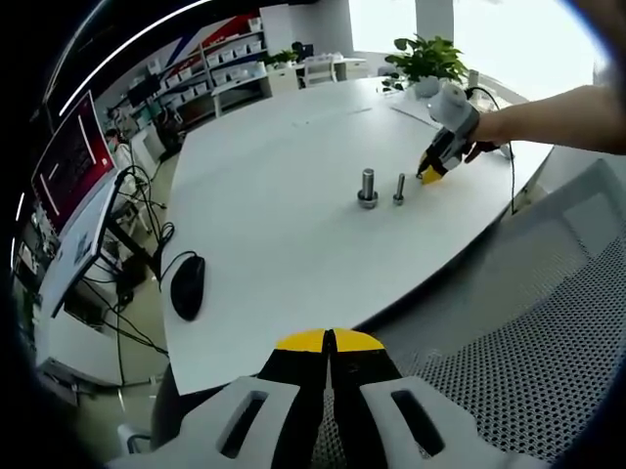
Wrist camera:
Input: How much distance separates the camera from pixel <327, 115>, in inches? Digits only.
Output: 25.7
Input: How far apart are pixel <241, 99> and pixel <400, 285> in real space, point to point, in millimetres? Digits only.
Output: 5638
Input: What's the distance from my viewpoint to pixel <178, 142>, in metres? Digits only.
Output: 3.396
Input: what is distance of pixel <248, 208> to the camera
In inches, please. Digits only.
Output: 15.5
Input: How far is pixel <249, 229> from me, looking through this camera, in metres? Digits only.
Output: 0.360
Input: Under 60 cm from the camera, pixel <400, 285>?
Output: yes
